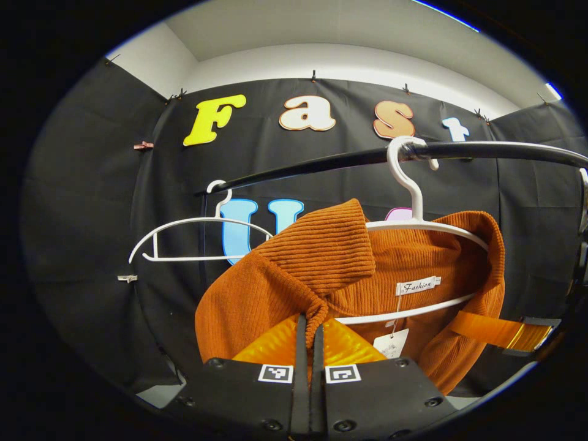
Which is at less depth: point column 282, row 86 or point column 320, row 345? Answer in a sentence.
Of point column 320, row 345 and point column 282, row 86, the one nearer the lens is point column 320, row 345.
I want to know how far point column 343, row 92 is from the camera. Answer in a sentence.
The camera is separated from point column 343, row 92 by 28.3 inches.
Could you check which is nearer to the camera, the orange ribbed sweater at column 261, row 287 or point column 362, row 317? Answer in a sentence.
Checking the orange ribbed sweater at column 261, row 287 against point column 362, row 317, the one with less depth is the orange ribbed sweater at column 261, row 287.
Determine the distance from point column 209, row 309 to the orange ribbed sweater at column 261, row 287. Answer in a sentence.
The actual distance between point column 209, row 309 and the orange ribbed sweater at column 261, row 287 is close to 2.3 inches.
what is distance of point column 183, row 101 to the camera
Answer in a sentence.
In this image, the depth of point column 183, row 101 is roughly 31.1 inches.
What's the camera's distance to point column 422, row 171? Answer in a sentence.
The distance from the camera to point column 422, row 171 is 25.4 inches.
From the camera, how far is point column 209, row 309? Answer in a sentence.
From the viewpoint of this photo, point column 209, row 309 is 5.4 inches away.
